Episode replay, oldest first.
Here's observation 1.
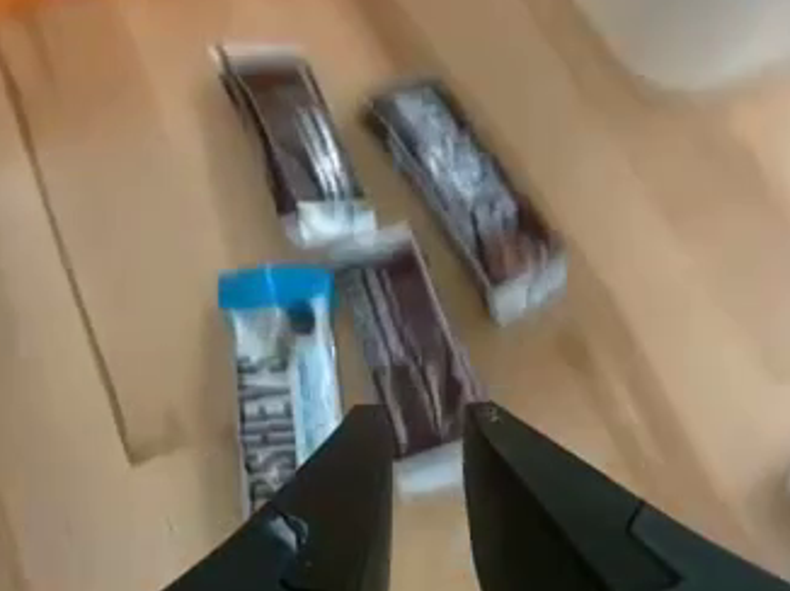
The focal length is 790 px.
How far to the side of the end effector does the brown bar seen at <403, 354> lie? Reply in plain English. Measured left/right from the fingertips, the brown bar seen at <403, 354> sits 0.002 m left.
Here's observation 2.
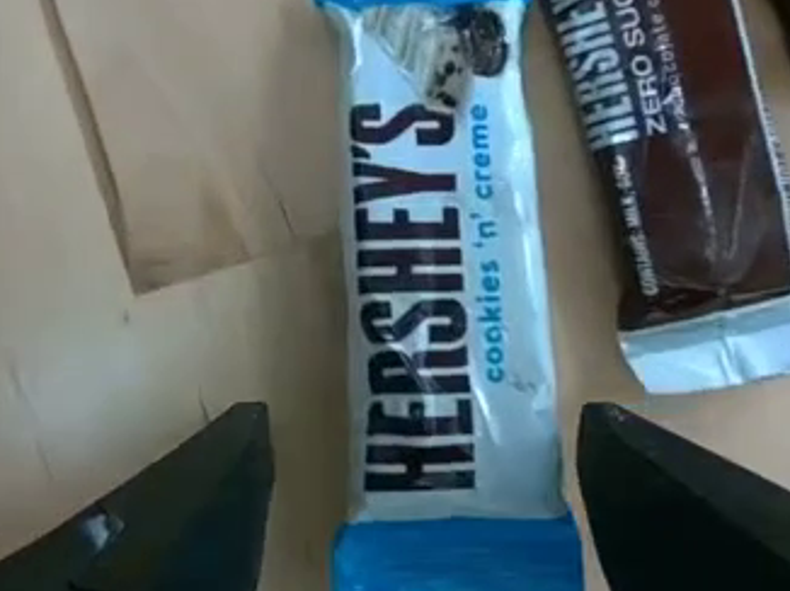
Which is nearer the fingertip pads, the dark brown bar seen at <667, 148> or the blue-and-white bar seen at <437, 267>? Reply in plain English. Looking at the dark brown bar seen at <667, 148> and the blue-and-white bar seen at <437, 267>, the one closer to the robot's fingers is the blue-and-white bar.
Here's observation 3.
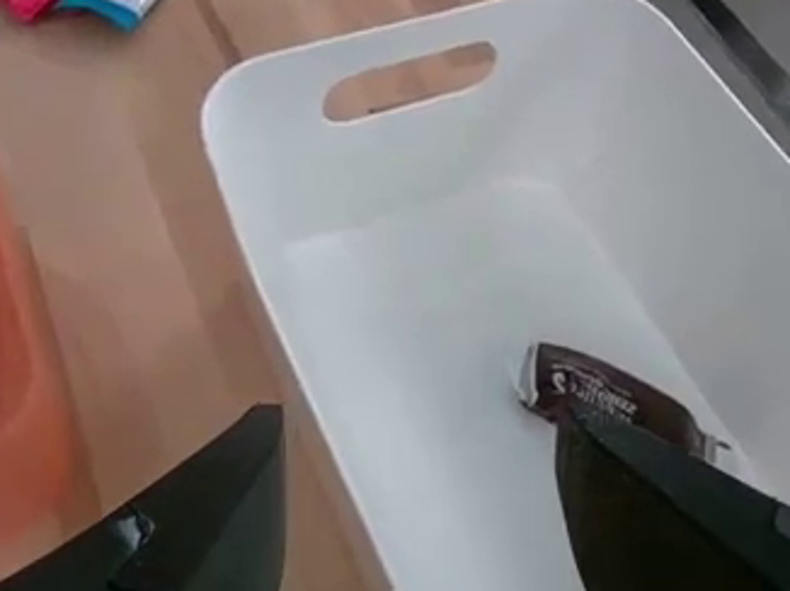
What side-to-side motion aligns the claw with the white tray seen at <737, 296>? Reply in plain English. Measured left/right from the fingertips, the white tray seen at <737, 296> sits 0.096 m right.
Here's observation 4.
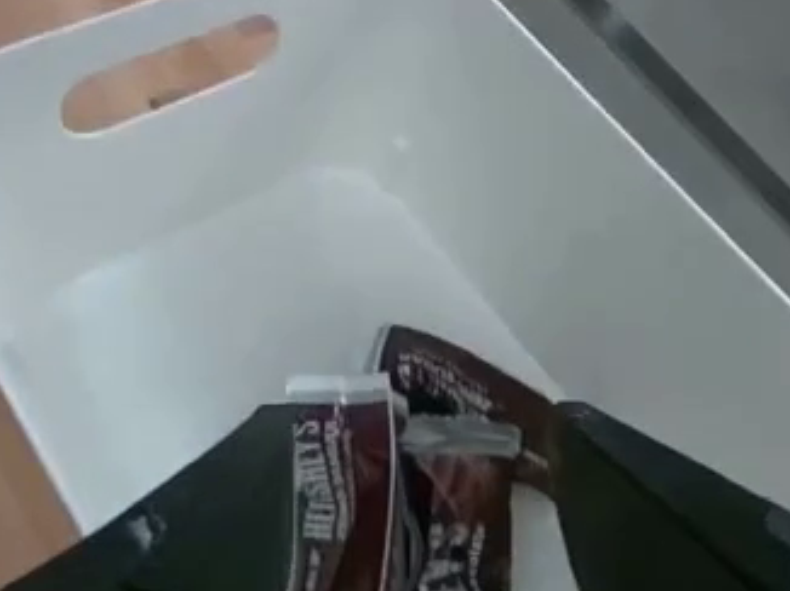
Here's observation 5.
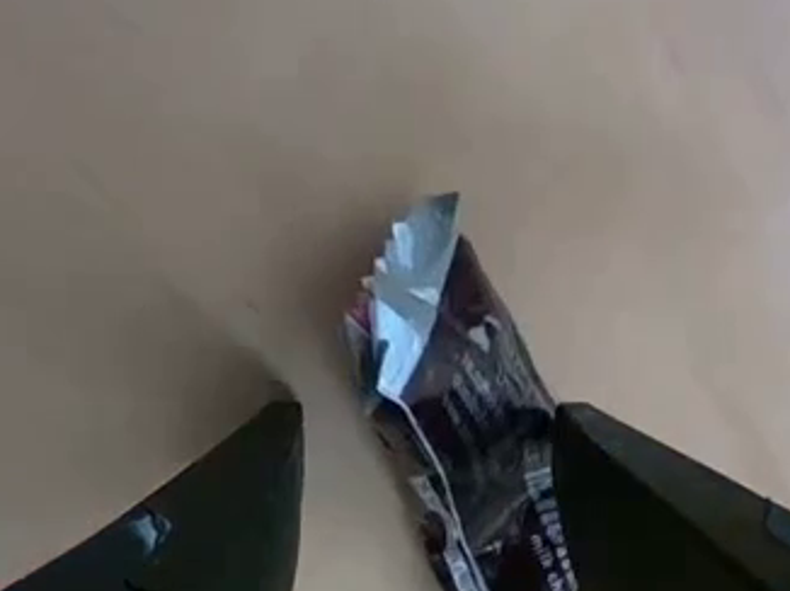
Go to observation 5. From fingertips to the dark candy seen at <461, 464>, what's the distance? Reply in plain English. The distance separating the dark candy seen at <461, 464> from the fingertips is 0.008 m.
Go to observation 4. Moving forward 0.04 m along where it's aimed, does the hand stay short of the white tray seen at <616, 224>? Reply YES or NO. YES
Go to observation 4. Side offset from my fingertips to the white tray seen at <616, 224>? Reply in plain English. Lining my fingers up with the white tray seen at <616, 224> takes a sideways move of 0.047 m right.
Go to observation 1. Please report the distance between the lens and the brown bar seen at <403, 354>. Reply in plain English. The camera is separated from the brown bar seen at <403, 354> by 0.214 m.
